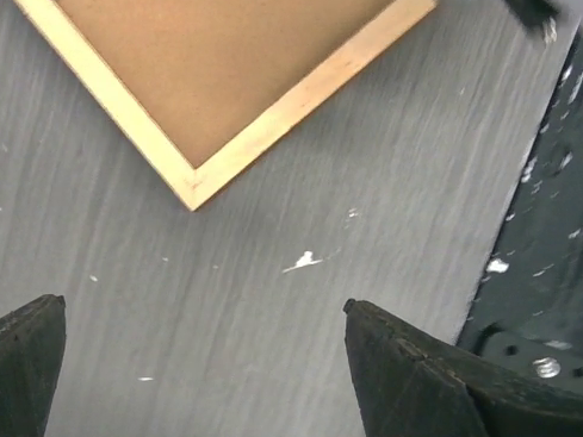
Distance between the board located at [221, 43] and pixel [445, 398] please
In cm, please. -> 24.9 centimeters
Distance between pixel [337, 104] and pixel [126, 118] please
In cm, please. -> 12.0 centimeters
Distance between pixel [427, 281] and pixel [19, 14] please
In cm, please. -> 28.6 centimeters
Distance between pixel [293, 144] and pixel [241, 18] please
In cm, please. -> 7.6 centimeters
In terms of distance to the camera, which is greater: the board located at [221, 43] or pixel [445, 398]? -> the board located at [221, 43]
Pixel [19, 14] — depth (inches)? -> 11.3 inches
